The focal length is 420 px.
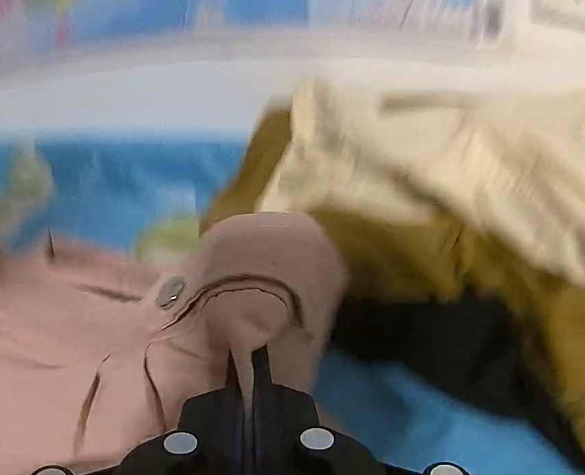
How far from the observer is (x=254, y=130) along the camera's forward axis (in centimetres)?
36.8

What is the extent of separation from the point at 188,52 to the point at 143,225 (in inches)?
7.06

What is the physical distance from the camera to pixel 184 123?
394 millimetres

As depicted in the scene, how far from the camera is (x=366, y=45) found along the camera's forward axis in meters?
0.29

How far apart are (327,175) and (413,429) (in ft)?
0.55

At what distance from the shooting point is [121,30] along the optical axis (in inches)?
13.64

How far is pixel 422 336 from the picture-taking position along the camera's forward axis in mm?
221

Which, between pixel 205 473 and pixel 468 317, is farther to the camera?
pixel 468 317

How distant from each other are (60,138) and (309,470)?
1.725ft

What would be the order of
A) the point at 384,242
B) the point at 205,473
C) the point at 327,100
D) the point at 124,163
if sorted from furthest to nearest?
the point at 124,163 → the point at 327,100 → the point at 384,242 → the point at 205,473

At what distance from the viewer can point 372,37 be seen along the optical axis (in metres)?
0.28

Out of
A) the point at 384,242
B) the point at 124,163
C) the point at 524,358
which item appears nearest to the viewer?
the point at 524,358

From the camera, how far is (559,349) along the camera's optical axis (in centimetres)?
15.7

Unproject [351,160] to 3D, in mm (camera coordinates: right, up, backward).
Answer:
(39, 50, -268)

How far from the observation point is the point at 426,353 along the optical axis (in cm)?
22.0

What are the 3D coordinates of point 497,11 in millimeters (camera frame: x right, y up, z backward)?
(146, 156, -234)

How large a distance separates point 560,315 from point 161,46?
0.37 metres

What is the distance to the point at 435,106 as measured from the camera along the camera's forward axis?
289 mm

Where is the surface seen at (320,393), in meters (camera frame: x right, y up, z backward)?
(0.019, -0.096, -0.248)

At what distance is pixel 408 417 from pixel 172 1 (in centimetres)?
36.6

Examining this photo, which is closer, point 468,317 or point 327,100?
point 468,317

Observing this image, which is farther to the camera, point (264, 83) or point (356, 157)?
point (264, 83)

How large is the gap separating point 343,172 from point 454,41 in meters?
0.13
